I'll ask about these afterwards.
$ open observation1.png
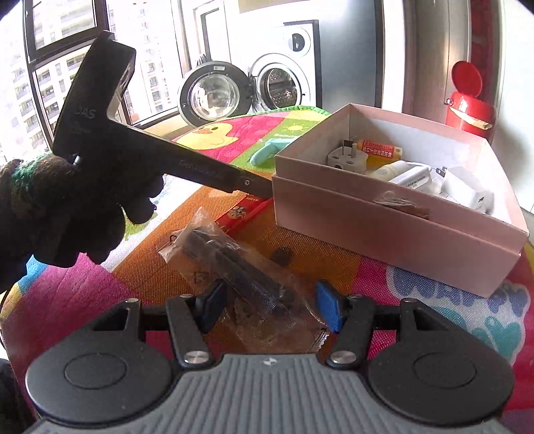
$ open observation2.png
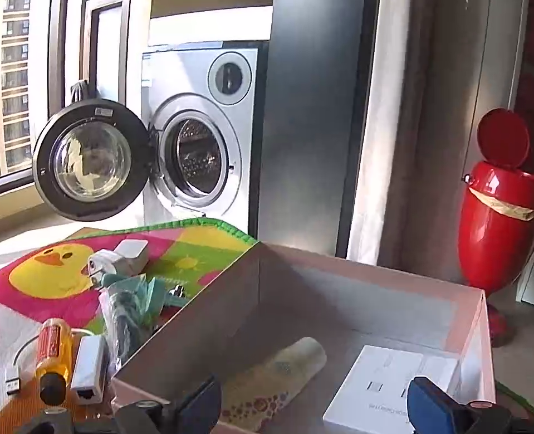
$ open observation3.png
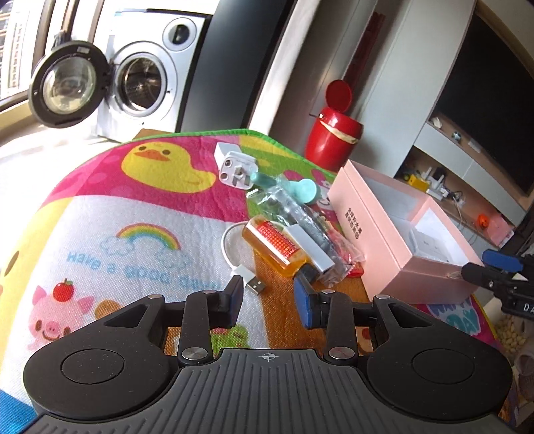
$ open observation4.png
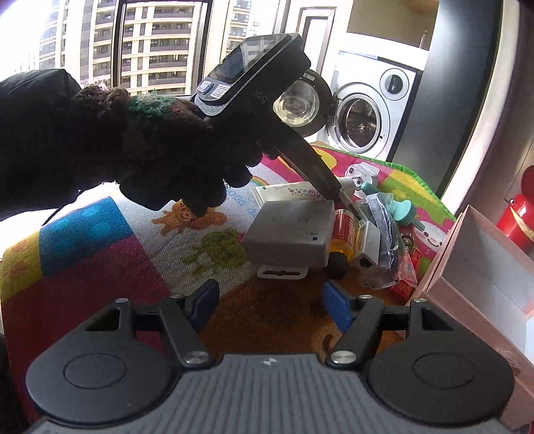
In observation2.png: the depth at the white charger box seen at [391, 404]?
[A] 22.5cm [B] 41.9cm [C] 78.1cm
[A]
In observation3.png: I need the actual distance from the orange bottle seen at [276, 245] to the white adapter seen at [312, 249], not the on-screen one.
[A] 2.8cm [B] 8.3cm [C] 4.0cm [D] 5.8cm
[C]
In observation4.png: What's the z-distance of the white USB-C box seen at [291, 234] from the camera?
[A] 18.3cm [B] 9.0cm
[A]
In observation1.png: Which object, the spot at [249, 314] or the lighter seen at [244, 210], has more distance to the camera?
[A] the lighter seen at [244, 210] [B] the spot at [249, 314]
[A]
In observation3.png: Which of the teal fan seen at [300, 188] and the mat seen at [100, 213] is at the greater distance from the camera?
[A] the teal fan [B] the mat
[A]
